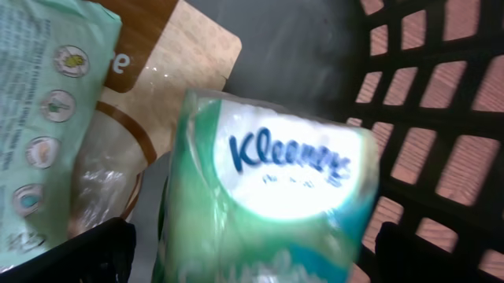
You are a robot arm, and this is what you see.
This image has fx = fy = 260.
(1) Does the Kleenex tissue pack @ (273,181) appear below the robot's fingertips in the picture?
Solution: no
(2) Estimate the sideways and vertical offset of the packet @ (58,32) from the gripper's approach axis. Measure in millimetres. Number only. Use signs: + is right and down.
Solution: [-78, -67]
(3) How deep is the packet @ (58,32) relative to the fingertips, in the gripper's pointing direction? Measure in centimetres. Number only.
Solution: 4.1
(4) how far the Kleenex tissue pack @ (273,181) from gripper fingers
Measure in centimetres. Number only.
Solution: 4.6
